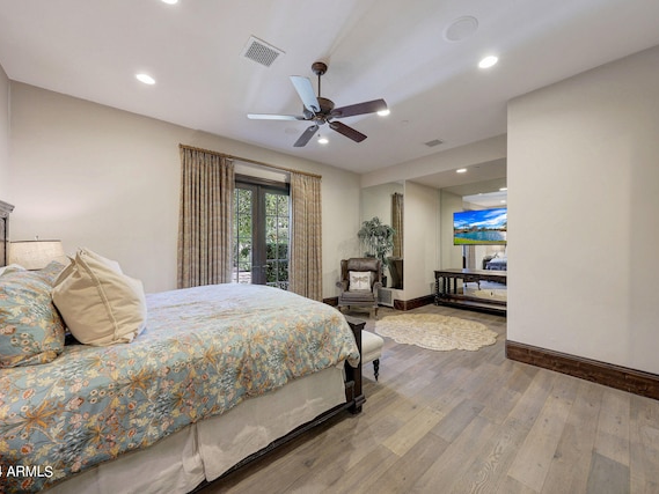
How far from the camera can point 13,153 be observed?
2753 mm

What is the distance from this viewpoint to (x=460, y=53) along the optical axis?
216cm

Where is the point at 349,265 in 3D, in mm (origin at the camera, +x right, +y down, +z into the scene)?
(411, 362, 5162)

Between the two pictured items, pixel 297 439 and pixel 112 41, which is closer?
pixel 297 439

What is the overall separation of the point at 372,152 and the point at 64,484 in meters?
4.60

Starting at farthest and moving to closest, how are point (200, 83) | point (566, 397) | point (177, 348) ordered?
point (200, 83), point (566, 397), point (177, 348)

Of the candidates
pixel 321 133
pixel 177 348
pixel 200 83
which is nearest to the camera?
pixel 177 348

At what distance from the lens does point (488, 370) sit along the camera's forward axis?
2544 millimetres

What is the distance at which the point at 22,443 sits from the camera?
931 millimetres

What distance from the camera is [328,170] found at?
207 inches

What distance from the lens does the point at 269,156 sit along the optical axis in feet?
14.7

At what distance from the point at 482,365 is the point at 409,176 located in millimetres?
3390

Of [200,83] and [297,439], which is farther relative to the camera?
[200,83]

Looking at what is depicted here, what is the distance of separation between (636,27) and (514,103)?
94cm

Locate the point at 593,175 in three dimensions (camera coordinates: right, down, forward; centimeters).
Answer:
(240, -65, 229)

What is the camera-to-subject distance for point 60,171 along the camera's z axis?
2.96 m

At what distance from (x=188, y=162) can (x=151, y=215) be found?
0.85m

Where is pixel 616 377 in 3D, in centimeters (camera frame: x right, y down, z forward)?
(247, 112, 216)

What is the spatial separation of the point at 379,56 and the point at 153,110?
270cm

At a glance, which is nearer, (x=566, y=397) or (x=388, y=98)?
(x=566, y=397)

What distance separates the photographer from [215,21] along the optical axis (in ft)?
6.47

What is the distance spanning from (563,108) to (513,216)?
1.09 metres

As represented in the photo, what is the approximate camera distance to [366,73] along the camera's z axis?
8.04ft
